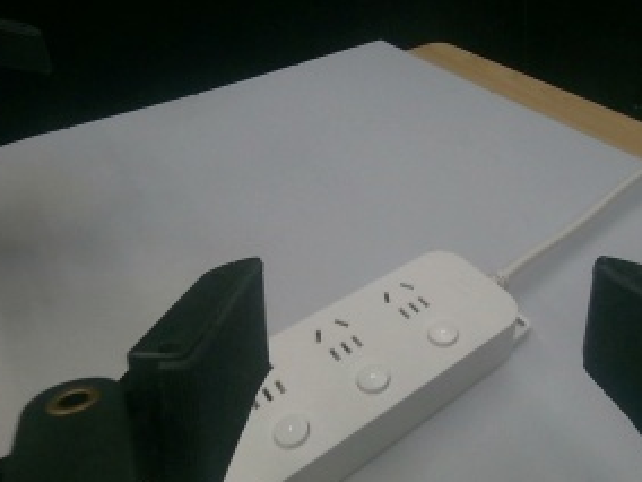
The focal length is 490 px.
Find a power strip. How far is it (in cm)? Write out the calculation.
Location: (378, 360)
Edge pixels: (277, 336), (368, 461)
Size in the image = sqrt((368 - 277)**2 + (461 - 336)**2) = 155 px
Physical size ~ 7.2 cm
Distance from the camera = focal length * physical size / size in the image = 490 * 7.2 / 155 = 22.8 cm
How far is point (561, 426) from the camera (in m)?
0.24
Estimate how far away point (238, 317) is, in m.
0.08
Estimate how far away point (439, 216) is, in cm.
36.2
